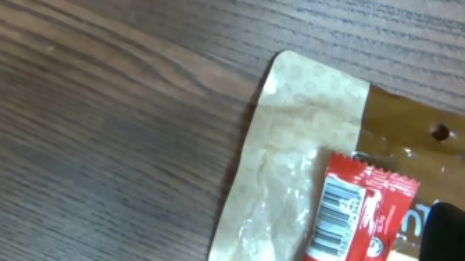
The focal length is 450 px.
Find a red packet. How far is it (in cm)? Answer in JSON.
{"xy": [365, 193], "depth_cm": 17.2}
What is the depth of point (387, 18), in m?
0.195
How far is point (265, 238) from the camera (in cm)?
19.3
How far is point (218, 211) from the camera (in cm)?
20.9
